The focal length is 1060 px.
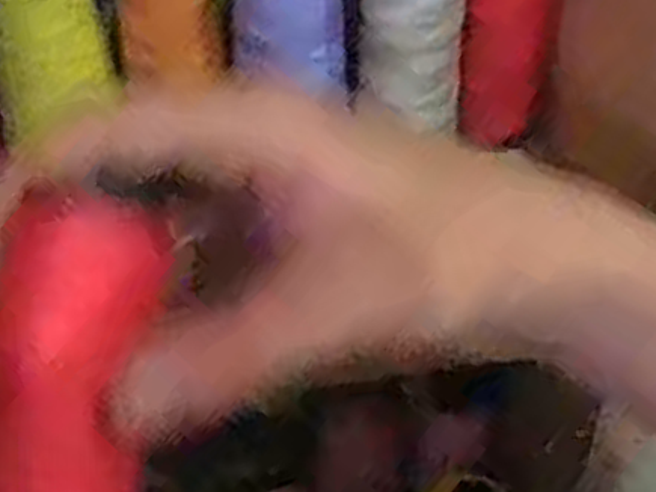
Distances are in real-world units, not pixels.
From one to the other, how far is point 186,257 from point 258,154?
0.114 feet

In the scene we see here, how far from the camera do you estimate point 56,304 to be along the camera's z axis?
0.674 feet

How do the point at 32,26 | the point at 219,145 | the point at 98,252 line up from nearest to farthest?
the point at 98,252, the point at 219,145, the point at 32,26

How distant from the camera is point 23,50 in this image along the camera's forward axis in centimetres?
39.3

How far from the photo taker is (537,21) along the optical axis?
421 millimetres

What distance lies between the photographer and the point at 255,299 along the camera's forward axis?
0.710ft

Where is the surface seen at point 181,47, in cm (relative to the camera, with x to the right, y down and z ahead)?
(-5.5, -7.4, 39.3)

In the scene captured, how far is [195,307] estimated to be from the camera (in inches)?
8.35

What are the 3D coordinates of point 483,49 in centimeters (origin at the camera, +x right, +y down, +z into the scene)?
(5.9, -7.7, 42.9)

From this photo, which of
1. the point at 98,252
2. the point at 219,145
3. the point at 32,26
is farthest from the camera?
the point at 32,26

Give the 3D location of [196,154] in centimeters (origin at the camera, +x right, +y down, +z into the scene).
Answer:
(-2.9, -2.0, 23.5)

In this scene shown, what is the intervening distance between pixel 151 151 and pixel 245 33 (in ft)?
0.534

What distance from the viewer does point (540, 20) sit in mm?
421

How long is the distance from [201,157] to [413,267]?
5.2 centimetres

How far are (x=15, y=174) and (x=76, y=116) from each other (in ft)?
0.105

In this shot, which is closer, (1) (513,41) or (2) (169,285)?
(2) (169,285)

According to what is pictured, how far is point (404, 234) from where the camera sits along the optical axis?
23.2 cm

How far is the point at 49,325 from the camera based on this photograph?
0.206 metres

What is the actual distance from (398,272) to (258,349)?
1.35 inches

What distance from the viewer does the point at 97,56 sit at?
15.85 inches

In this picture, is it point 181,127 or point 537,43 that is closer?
point 181,127

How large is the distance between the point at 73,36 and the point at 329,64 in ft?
0.319
